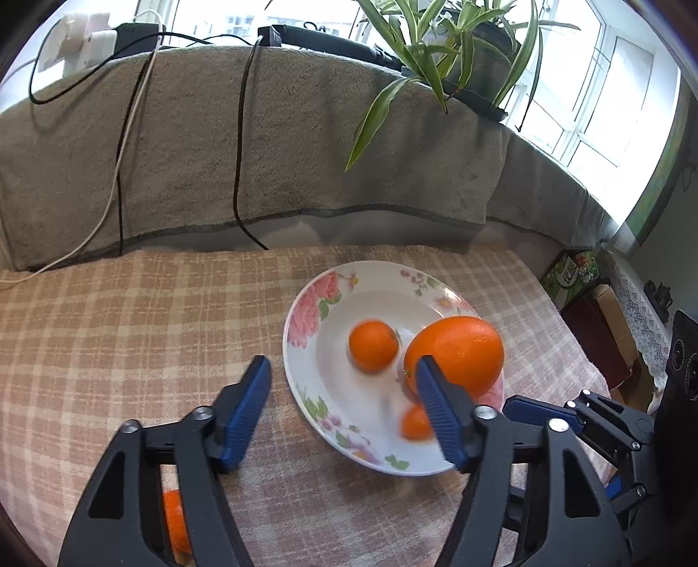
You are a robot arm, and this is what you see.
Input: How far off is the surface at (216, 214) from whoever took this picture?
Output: 0.236m
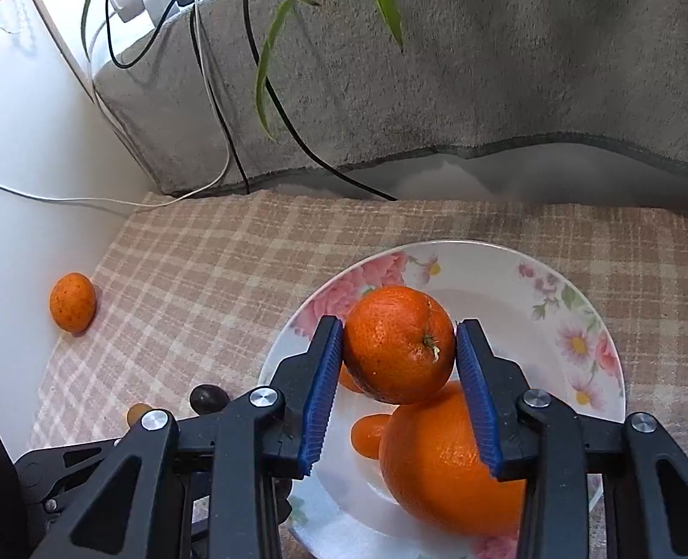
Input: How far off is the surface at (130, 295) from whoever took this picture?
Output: 0.361m
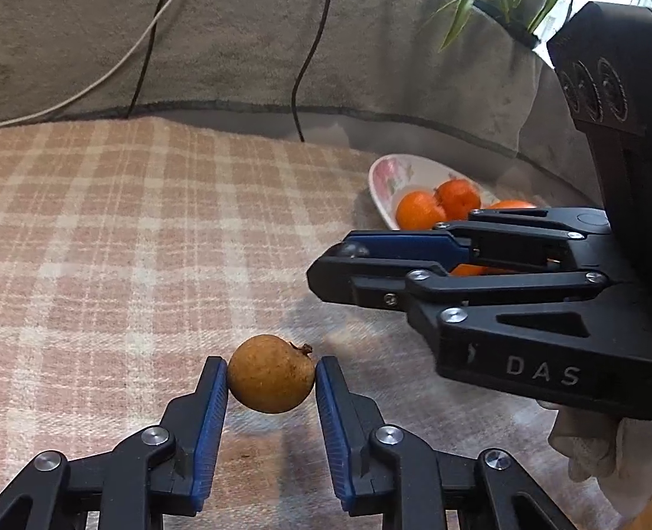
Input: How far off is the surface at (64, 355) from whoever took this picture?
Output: 0.116m
